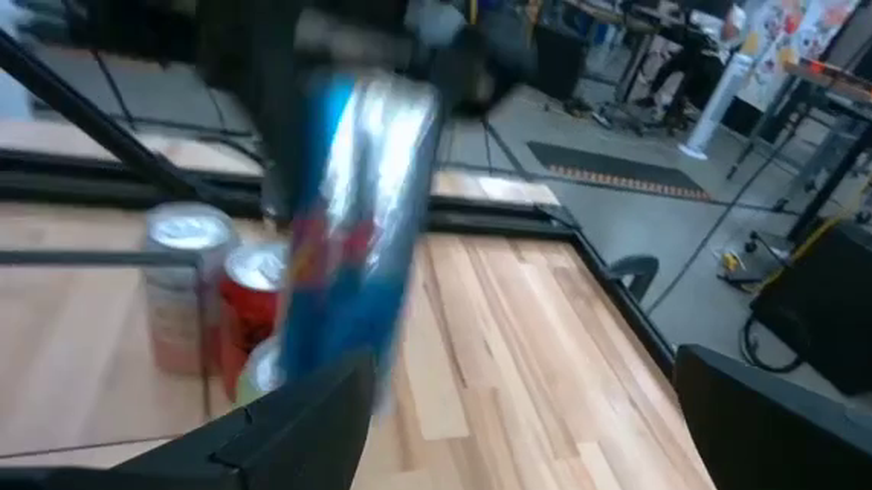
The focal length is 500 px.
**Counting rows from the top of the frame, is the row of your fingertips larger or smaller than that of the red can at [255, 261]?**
Larger.

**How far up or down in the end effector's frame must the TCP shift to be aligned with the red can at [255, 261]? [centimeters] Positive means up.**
-5.1

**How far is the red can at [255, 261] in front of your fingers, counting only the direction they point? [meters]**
0.220

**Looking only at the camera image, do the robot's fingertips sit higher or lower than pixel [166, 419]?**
Higher.

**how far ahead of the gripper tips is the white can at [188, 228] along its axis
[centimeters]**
23.8

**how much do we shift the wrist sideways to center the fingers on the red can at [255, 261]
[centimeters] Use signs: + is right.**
-16.7

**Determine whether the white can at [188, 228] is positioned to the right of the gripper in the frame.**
No.

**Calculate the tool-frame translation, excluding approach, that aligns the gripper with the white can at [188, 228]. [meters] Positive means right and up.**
[-0.219, -0.032]

